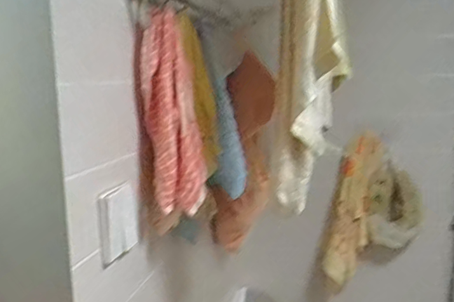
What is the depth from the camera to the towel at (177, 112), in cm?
72.4
